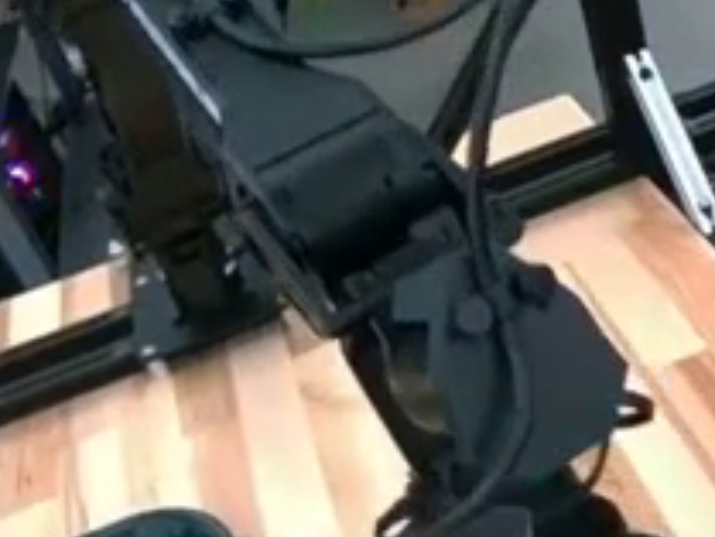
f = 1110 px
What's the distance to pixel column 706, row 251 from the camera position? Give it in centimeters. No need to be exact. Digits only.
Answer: 79
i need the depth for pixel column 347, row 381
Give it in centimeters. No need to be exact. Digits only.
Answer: 81
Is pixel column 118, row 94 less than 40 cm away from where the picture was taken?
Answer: no
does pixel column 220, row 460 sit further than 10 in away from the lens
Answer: yes
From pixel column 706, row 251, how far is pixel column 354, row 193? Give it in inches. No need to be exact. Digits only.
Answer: 18
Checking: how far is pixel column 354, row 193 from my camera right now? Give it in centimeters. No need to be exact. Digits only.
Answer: 42
